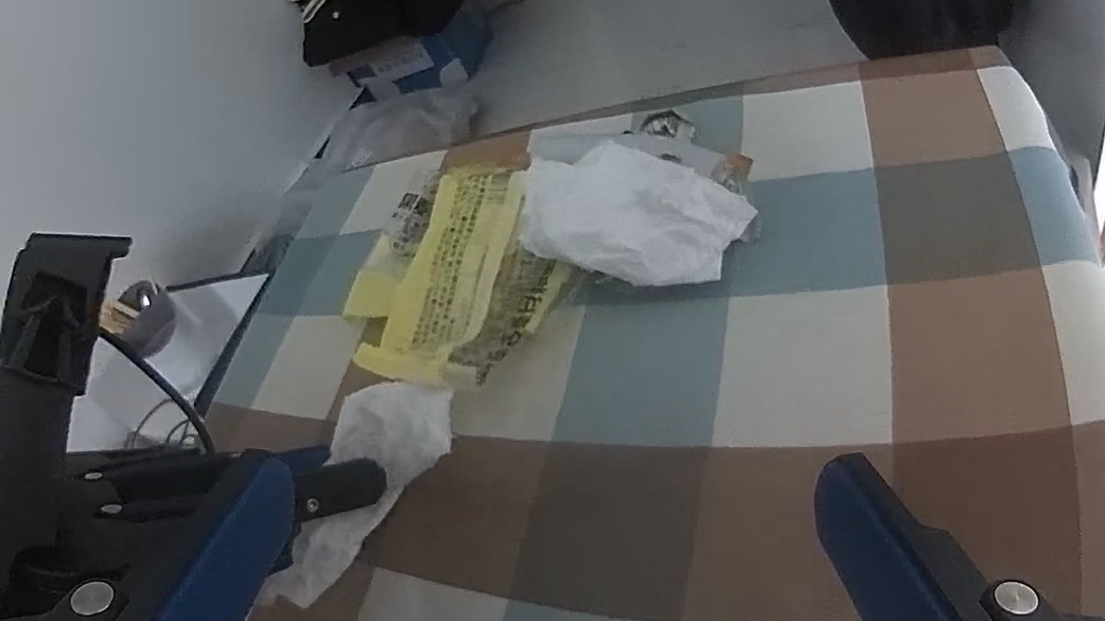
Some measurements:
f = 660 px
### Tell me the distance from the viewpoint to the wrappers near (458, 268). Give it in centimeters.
The camera is 30.0 cm from the wrappers near (458, 268).

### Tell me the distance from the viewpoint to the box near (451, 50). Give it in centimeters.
The camera is 143.0 cm from the box near (451, 50).

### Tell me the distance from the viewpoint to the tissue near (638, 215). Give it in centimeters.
The camera is 25.7 cm from the tissue near (638, 215).

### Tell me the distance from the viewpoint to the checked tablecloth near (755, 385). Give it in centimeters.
The camera is 22.6 cm from the checked tablecloth near (755, 385).

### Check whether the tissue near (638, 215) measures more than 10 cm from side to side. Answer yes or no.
no

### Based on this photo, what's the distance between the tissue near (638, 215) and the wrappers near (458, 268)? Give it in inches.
Looks like 3.6 in.

